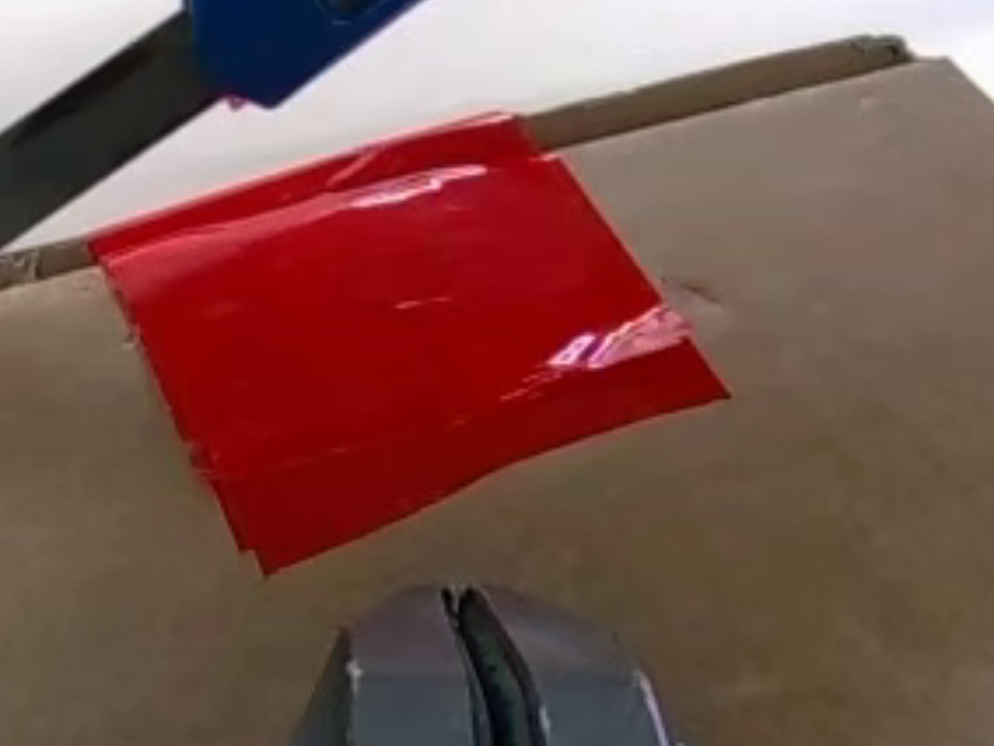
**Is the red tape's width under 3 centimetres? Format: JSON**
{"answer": false}

